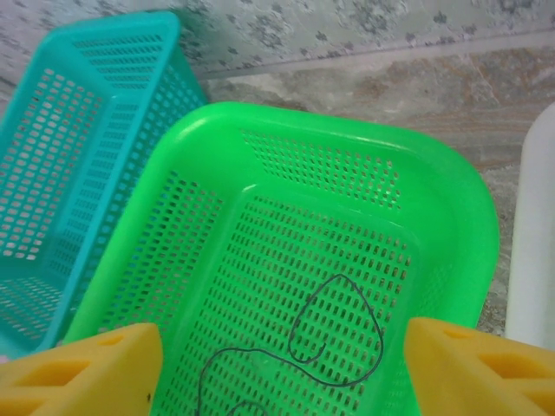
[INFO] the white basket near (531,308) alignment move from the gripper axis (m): right 0.110; down 0.030
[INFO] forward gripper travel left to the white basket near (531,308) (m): 0.044
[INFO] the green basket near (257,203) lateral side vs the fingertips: left
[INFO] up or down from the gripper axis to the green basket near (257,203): down
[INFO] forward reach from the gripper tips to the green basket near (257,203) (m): 0.244
